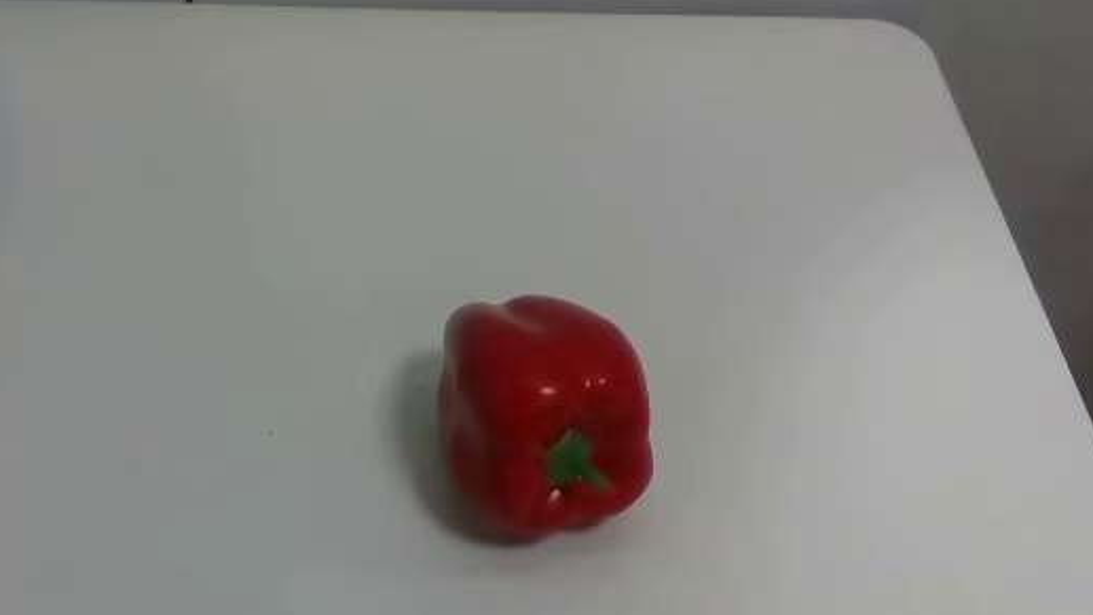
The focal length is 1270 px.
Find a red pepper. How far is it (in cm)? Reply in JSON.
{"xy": [544, 404], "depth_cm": 41.9}
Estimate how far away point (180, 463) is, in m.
0.47
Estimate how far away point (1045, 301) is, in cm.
87.4
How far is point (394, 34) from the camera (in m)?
0.64
